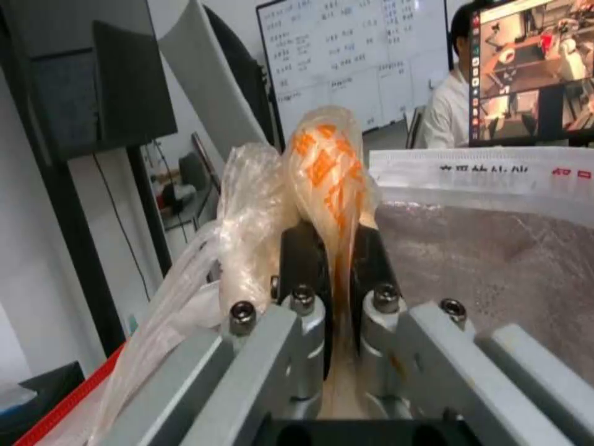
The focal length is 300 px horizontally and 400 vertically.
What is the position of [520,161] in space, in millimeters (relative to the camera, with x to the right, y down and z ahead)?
(148, -30, 199)

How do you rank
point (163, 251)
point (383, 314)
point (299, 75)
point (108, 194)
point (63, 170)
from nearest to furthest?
point (383, 314), point (63, 170), point (108, 194), point (163, 251), point (299, 75)

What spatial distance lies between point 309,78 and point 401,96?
85.2cm

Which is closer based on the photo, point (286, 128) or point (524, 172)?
point (524, 172)

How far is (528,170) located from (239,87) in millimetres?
1461

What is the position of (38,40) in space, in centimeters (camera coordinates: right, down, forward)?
(-44.8, -23.3, 51.6)

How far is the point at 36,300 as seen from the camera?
0.690 meters

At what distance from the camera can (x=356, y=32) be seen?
2490 millimetres

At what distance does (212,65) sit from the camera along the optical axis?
1.434 meters

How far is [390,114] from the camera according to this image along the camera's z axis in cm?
269.1

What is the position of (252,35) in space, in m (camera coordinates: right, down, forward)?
(-0.373, -1.147, 2.473)

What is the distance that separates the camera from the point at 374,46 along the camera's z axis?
2.542m

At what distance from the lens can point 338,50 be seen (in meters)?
2.495

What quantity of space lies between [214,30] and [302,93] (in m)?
1.234

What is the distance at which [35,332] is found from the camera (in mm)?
671

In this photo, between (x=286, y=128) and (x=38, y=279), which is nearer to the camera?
(x=38, y=279)

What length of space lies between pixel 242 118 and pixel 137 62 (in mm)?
583

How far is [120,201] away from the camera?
1.078 metres

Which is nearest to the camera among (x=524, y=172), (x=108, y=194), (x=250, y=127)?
(x=524, y=172)

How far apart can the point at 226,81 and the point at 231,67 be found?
0.187 ft

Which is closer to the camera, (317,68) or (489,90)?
(489,90)

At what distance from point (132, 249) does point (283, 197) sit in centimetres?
114.6

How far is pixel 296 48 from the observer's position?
7.978 ft
